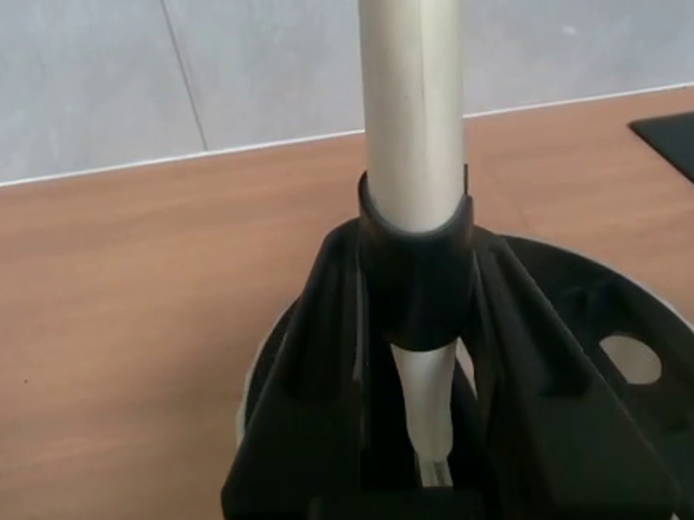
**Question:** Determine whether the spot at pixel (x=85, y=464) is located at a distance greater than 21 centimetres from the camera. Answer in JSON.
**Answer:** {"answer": true}

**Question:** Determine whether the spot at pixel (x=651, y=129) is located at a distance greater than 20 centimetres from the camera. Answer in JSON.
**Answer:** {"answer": true}

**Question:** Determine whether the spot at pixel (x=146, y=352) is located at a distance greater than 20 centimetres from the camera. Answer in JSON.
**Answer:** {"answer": true}

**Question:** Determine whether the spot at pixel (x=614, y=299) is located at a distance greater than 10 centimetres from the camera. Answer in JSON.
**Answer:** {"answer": true}

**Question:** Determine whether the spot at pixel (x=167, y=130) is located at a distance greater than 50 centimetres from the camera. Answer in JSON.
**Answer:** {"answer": true}

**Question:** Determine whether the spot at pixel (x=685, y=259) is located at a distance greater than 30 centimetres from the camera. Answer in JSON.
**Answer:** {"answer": true}

